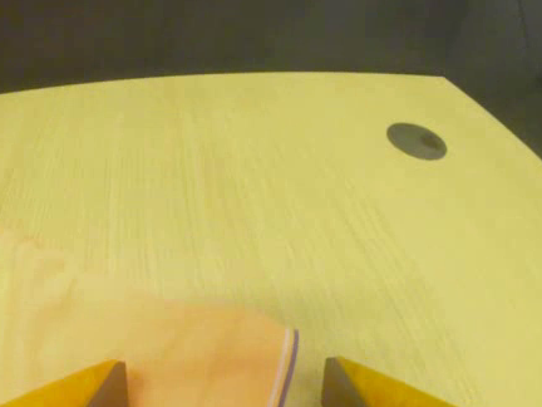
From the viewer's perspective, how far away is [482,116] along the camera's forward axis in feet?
1.227

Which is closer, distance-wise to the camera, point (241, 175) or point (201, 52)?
point (241, 175)

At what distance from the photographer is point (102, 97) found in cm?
32.3

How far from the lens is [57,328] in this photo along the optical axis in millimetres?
162

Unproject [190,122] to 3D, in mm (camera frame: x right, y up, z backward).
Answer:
(-62, 72, -301)

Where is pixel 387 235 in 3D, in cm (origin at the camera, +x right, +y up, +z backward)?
(7.0, -2.2, -23.4)

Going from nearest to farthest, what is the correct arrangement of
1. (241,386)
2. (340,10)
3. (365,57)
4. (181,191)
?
1. (241,386)
2. (181,191)
3. (340,10)
4. (365,57)

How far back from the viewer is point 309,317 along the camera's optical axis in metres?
0.188

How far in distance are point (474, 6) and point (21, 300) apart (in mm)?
523

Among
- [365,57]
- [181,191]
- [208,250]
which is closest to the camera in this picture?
[208,250]

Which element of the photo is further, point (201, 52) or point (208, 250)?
point (201, 52)

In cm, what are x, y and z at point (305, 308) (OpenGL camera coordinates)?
(1.8, -5.8, -19.1)

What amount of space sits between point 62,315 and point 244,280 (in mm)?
94

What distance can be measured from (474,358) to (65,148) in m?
0.304

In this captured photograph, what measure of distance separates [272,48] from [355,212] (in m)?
0.236

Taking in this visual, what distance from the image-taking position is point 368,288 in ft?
0.670

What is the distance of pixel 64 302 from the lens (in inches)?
6.85

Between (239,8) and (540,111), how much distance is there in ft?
1.294

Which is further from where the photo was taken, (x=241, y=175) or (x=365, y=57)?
(x=365, y=57)

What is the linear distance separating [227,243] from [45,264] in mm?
101

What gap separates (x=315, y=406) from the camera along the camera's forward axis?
153 mm

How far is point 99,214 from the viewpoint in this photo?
0.723ft

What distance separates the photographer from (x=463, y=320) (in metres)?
0.192
